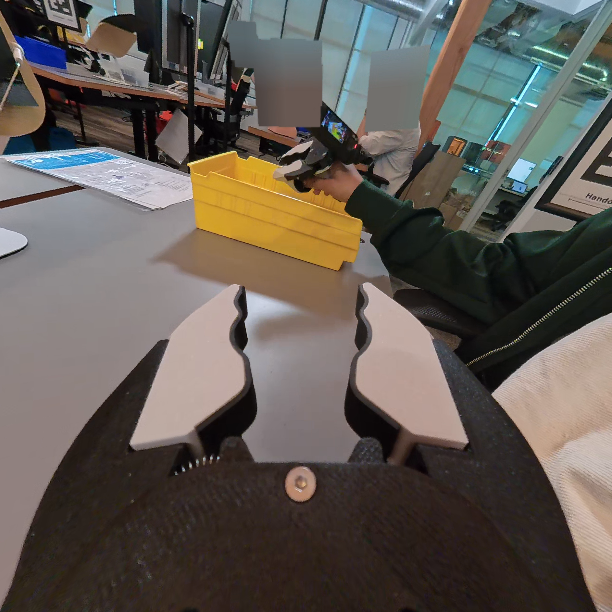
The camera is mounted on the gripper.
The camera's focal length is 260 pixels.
Depth-wise, of the smooth grey bench at pixel [78, 297] and the spot at [71, 110], the nearer is the smooth grey bench at pixel [78, 297].
The depth at the spot at [162, 248] is 0.38 metres.
The camera sees the spot at [491, 168] at a depth of 3.75 metres.
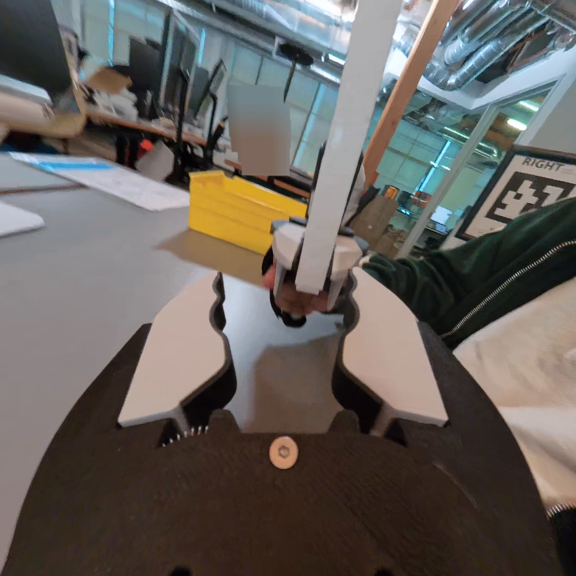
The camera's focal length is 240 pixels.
Depth-wise, of the bar at pixel [343, 149] and the spot at [546, 334], the nearer is the bar at pixel [343, 149].
The depth at the spot at [26, 46] is 0.24 metres.
The camera sees the spot at [574, 331] at a depth of 0.24 metres.
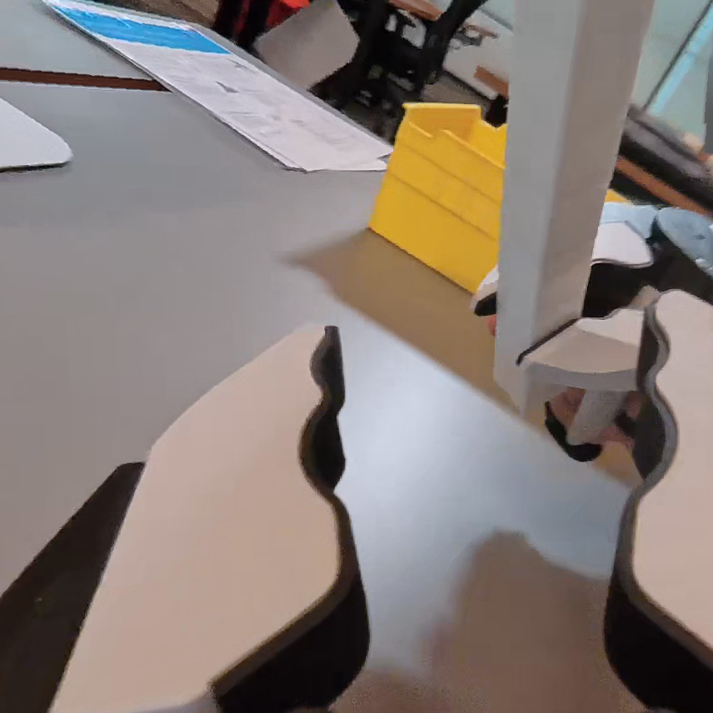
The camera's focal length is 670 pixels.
Depth-wise, of the grey table at pixel [41, 351] and the yellow bin at pixel [439, 195], the nearer is the grey table.
The depth at the spot at [62, 445] is 0.26 metres.
The camera sees the spot at [544, 311] at a depth of 0.19 metres.
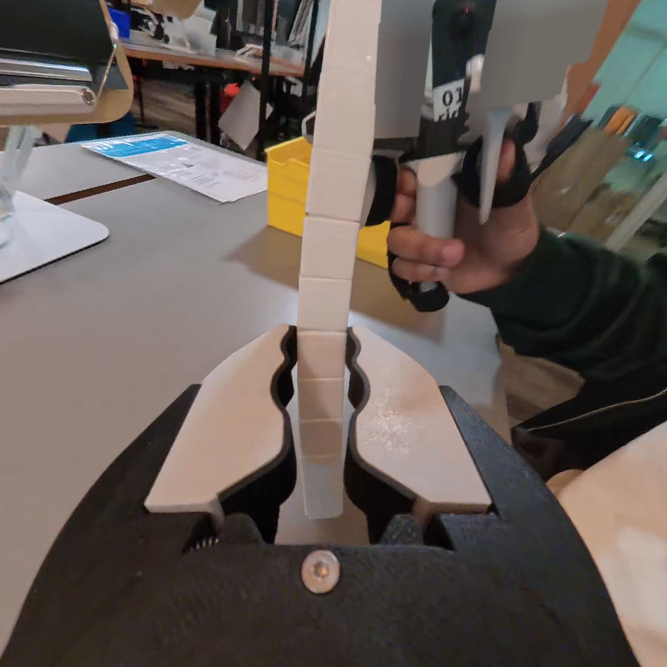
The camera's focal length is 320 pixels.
Depth-wise, of the spot at [534, 282] and the long white segmented square bar at pixel [337, 201], the nearer is the long white segmented square bar at pixel [337, 201].
The depth at the printed sheet at pixel [183, 163] is 0.62 metres.
The camera sees the yellow bin at pixel [288, 183] at a depth of 0.46 metres.
